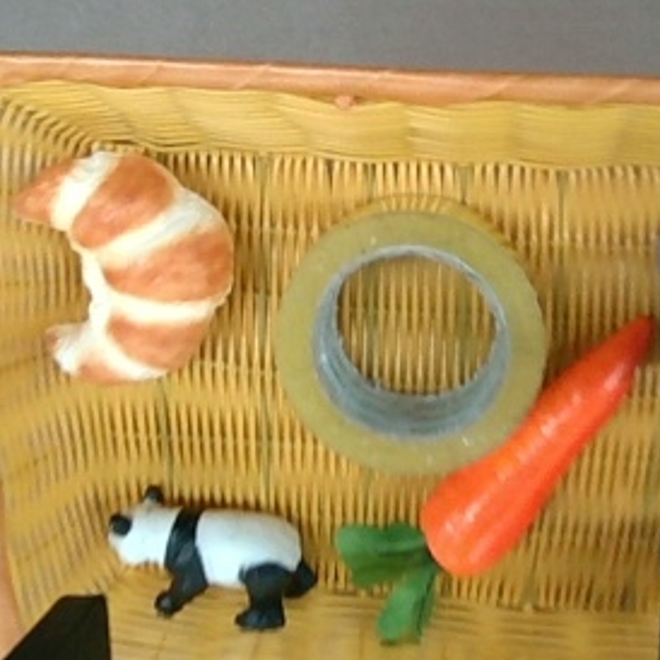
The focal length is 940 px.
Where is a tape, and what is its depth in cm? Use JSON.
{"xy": [413, 434], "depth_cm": 39.1}
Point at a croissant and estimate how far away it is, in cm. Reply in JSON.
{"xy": [150, 242], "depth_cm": 37.4}
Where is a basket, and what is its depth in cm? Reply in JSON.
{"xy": [584, 169], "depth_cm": 40.9}
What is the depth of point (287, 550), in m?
0.428
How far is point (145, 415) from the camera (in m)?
0.441
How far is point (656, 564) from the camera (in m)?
0.446
